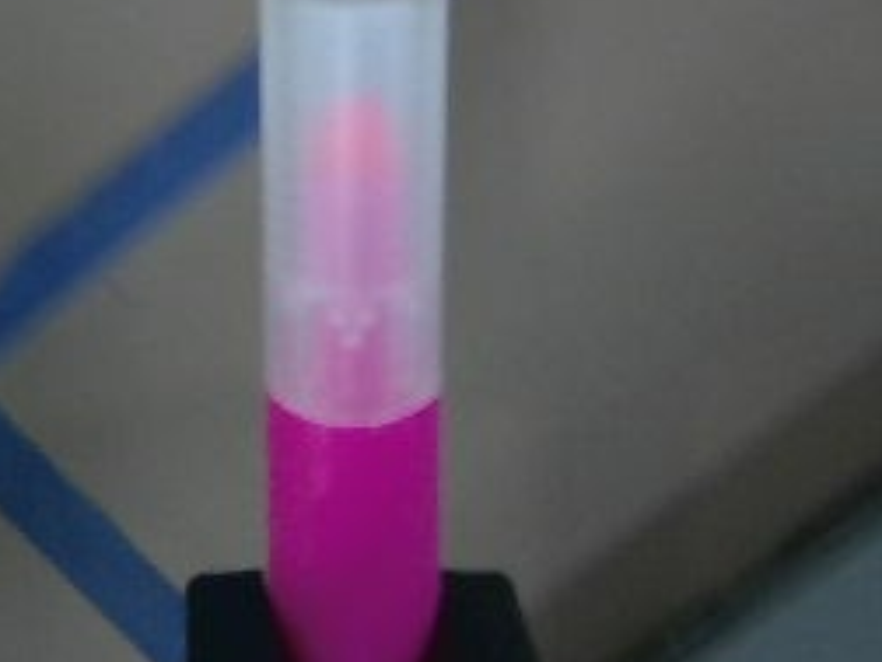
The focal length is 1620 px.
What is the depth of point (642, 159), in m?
0.22
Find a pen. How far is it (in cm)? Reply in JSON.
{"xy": [348, 47], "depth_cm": 14.1}
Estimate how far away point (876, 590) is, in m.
0.23
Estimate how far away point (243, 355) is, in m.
0.22
